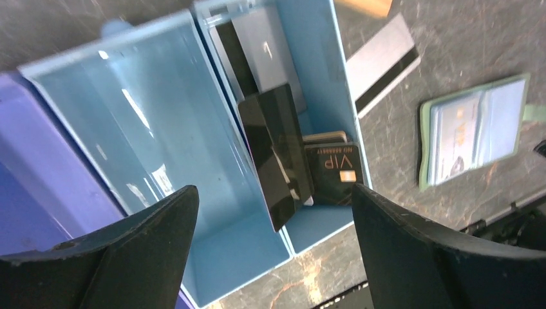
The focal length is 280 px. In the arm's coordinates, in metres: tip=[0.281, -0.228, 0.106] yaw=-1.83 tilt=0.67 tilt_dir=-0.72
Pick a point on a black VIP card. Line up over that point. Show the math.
Black VIP card: pixel (334, 158)
Going straight down, the gripper lands at: (263, 177)
Offset right in the image ≈ 0.056 m
Offset up in the image ≈ 0.002 m
Image right, in the arm's axes = (cos(yaw), sin(yaw)) = (cos(-1.83), sin(-1.83)) = (-0.256, -0.967)
Image up, in the arm's axes = (-sin(yaw), cos(yaw)) = (0.967, -0.256)
Move = offset right × image right + offset up × image up = 0.056 × (-0.256, -0.967) + 0.002 × (0.967, -0.256) = (-0.012, -0.055) m
Target = tip + move = (0.281, -0.228) + (-0.012, -0.055) = (0.269, -0.283) m
Length of the move = √((-0.012)² + (-0.055)²) = 0.056 m
Lined up before the move (within 0.02 m)? 0.056 ≥ 0.02, so no
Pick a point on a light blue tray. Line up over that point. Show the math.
Light blue tray: pixel (129, 89)
Going straight down, the gripper lands at: (263, 177)
Offset right in the image ≈ -0.075 m
Offset up in the image ≈ 0.050 m
Image right, in the arm's axes = (cos(yaw), sin(yaw)) = (cos(-1.83), sin(-1.83)) = (-0.256, -0.967)
Image up, in the arm's axes = (-sin(yaw), cos(yaw)) = (0.967, -0.256)
Move = offset right × image right + offset up × image up = -0.075 × (-0.256, -0.967) + 0.050 × (0.967, -0.256) = (0.068, 0.060) m
Target = tip + move = (0.281, -0.228) + (0.068, 0.060) = (0.349, -0.168) m
Length of the move = √(0.068² + 0.060²) = 0.091 m
Lined up before the move (within 0.02 m)? 0.091 ≥ 0.02, so no
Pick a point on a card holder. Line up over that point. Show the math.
Card holder: pixel (470, 119)
Going straight down, the gripper lands at: (263, 177)
Offset right in the image ≈ 0.256 m
Offset up in the image ≈ 0.010 m
Image right, in the arm's axes = (cos(yaw), sin(yaw)) = (cos(-1.83), sin(-1.83)) = (-0.256, -0.967)
Image up, in the arm's axes = (-sin(yaw), cos(yaw)) = (0.967, -0.256)
Move = offset right × image right + offset up × image up = 0.256 × (-0.256, -0.967) + 0.010 × (0.967, -0.256) = (-0.056, -0.250) m
Target = tip + move = (0.281, -0.228) + (-0.056, -0.250) = (0.225, -0.478) m
Length of the move = √((-0.056)² + (-0.250)²) = 0.256 m
Lined up before the move (within 0.02 m)? 0.256 ≥ 0.02, so no
